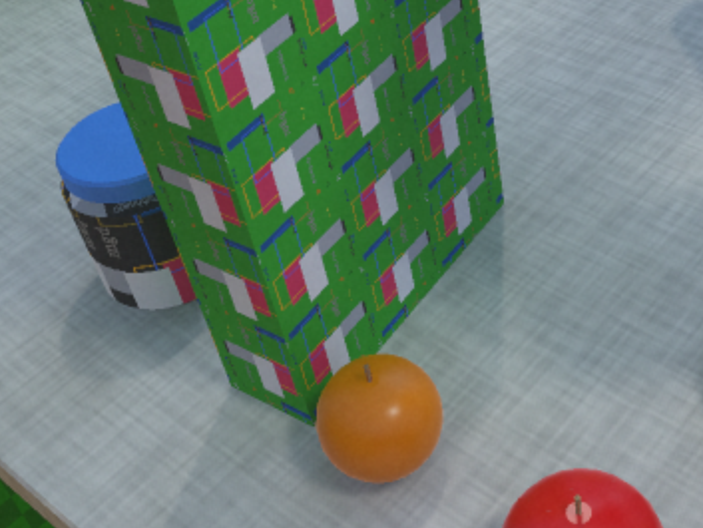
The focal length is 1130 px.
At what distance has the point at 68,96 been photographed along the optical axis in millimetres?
841

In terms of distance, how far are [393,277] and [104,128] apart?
0.589 feet

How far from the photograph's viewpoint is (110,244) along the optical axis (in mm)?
627

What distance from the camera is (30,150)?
80.1cm

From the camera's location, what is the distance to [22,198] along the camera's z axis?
76.4 cm

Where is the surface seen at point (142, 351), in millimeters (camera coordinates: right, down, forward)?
(-112, 47, 647)

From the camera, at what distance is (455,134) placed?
1.972 feet

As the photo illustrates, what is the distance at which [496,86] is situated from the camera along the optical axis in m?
0.760

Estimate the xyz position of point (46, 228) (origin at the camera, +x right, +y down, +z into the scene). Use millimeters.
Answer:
(-188, -24, 738)

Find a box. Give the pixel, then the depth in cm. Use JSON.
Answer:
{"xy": [303, 64], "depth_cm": 48.1}

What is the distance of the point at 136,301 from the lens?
65.8 centimetres

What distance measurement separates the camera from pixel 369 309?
59.1cm

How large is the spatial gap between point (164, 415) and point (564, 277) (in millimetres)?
224
